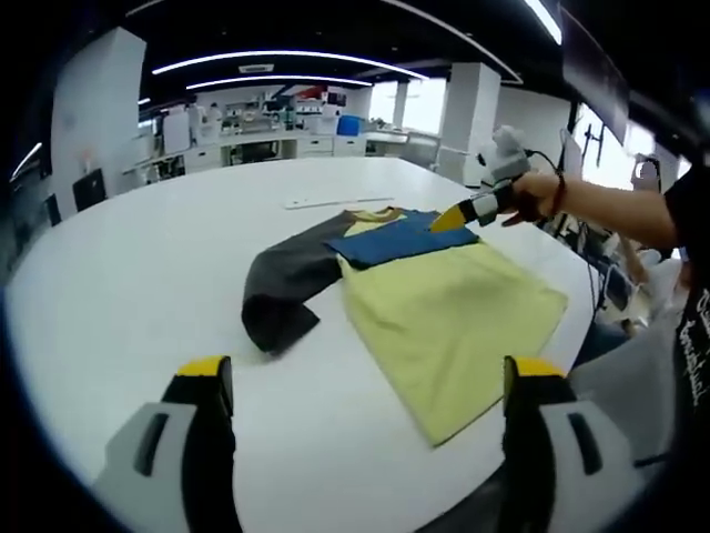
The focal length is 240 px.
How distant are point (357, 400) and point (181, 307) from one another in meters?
0.25

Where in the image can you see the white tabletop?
[133, 289]

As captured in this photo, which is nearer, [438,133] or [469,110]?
[469,110]

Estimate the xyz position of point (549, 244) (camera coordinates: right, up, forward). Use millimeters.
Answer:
(548, 50, 538)

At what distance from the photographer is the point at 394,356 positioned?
0.23 meters

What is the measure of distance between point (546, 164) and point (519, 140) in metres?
4.83

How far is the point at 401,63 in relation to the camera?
167.37 inches

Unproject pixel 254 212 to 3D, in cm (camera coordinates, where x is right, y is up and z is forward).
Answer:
(-25.4, 11.2, 48.7)

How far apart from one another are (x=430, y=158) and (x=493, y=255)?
2553mm

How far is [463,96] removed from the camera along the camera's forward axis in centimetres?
336.5

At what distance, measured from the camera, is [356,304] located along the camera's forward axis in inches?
11.19

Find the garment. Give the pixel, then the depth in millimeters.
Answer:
(444, 305), 299 millimeters

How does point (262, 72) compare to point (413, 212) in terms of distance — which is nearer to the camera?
point (413, 212)

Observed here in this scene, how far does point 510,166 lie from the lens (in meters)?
0.26

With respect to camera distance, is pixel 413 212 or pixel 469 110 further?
pixel 469 110

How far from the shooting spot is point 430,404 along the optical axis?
18.4cm

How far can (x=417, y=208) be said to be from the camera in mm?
600

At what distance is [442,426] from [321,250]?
11.91 inches

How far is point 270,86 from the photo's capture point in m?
4.97
